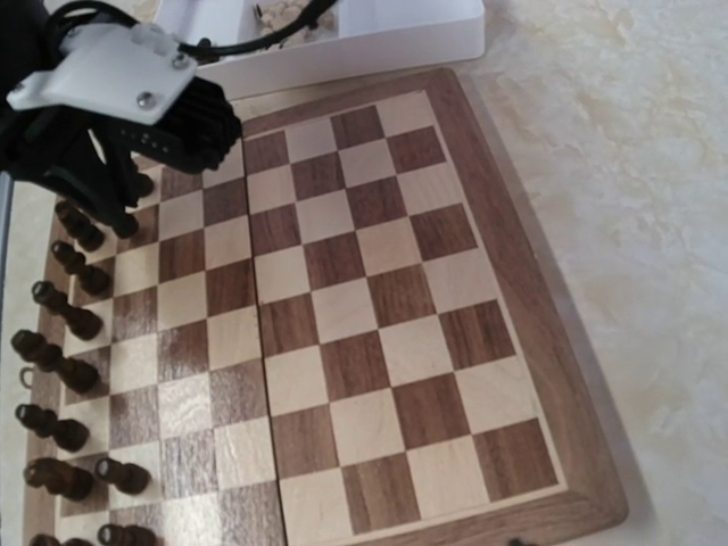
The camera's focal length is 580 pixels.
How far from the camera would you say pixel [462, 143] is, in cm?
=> Depth: 33.1 cm.
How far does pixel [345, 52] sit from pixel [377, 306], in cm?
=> 20.4 cm
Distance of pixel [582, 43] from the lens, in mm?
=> About 392 mm.
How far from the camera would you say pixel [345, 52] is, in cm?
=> Somewhere near 39.5 cm.
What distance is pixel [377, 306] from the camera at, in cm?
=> 28.7 cm or so.
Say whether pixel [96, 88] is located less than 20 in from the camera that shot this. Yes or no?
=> yes
